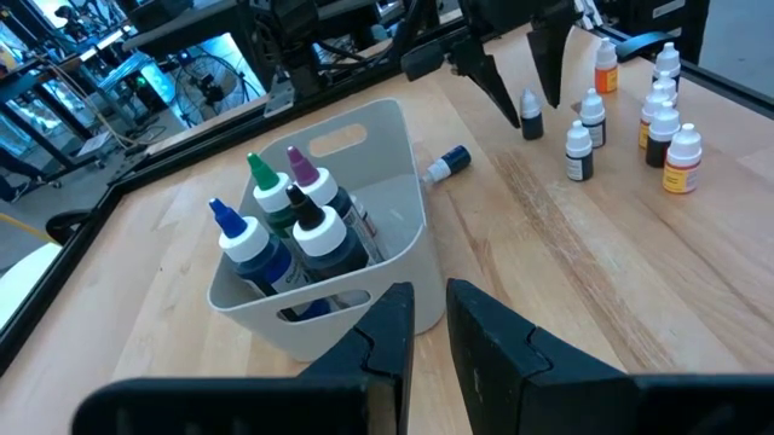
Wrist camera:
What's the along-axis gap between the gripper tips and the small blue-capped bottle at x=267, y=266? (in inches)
around 4.6 inches

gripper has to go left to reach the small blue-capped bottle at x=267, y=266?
yes

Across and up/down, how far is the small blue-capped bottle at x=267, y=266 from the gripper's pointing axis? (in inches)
left: 3.3 inches; down: 2.0 inches

